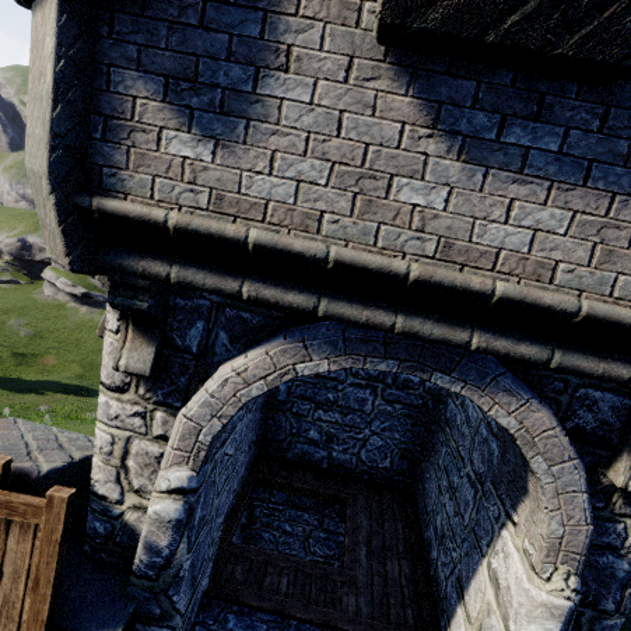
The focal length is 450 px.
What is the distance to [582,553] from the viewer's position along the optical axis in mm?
3450

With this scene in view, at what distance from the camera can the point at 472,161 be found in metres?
2.68

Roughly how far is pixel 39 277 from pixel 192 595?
6355 centimetres

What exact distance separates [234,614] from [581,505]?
4013mm

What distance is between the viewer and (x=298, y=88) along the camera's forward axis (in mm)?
2692

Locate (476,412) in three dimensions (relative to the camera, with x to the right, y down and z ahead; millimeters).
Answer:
(2116, 1265, 5883)

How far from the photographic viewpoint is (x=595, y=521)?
3658 mm

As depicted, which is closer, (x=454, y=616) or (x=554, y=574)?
(x=554, y=574)

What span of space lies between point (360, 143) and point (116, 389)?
2830 millimetres

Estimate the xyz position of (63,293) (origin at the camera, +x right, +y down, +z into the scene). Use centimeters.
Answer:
(-2873, -258, 5125)

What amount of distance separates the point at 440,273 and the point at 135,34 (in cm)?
238

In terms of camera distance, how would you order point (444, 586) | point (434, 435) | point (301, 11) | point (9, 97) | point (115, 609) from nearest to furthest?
1. point (301, 11)
2. point (115, 609)
3. point (444, 586)
4. point (434, 435)
5. point (9, 97)

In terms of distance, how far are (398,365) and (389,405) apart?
15.7 ft

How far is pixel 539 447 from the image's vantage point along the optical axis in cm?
328

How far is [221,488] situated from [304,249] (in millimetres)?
3098

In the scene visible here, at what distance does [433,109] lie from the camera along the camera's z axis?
2.64 meters

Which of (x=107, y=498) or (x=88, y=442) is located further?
(x=88, y=442)

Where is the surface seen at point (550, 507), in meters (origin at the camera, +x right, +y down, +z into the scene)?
(1.77, 1.44, 3.38)

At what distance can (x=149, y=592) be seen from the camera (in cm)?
392

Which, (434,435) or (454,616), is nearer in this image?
(454,616)

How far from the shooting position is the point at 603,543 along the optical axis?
145 inches

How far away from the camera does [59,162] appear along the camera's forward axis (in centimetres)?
284

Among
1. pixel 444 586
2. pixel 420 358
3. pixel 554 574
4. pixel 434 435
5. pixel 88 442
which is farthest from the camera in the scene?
pixel 434 435
